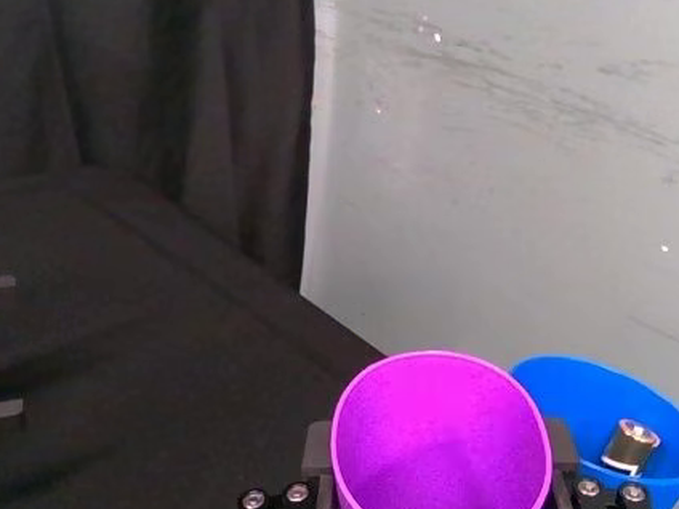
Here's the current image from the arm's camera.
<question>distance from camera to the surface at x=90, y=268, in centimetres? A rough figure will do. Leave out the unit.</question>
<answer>60</answer>
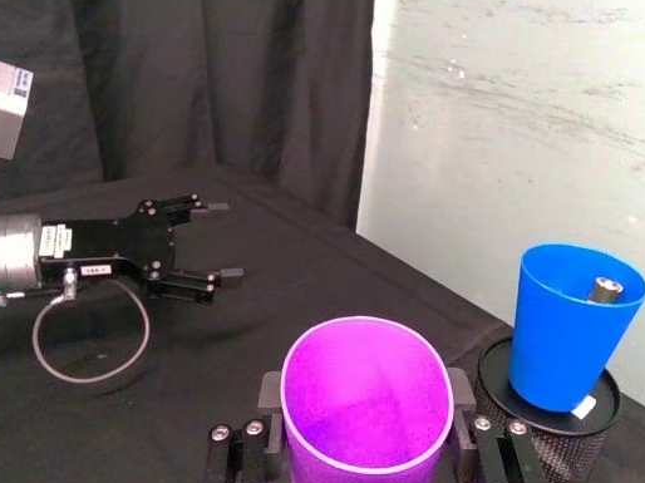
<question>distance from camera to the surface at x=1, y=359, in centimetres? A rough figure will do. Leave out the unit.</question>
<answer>44</answer>
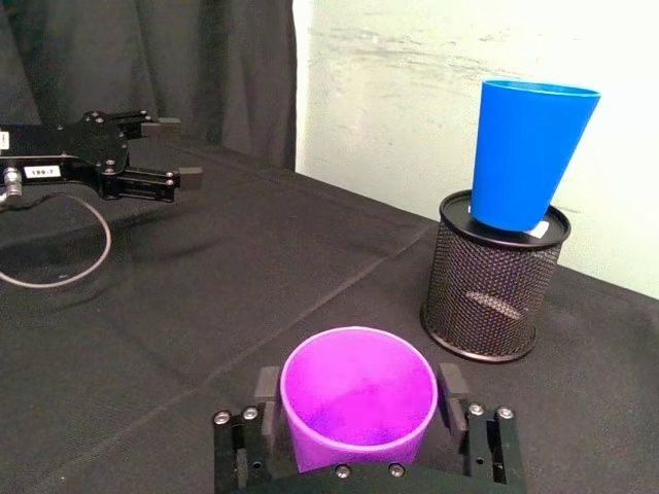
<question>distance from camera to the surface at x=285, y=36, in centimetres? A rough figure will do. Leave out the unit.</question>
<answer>85</answer>
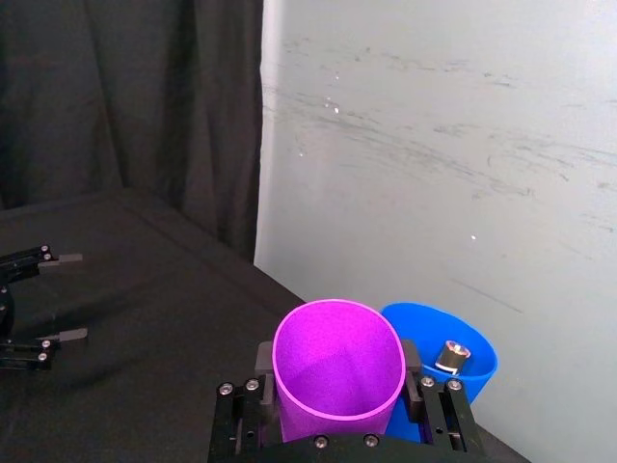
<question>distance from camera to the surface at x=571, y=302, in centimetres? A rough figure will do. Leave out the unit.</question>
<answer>55</answer>
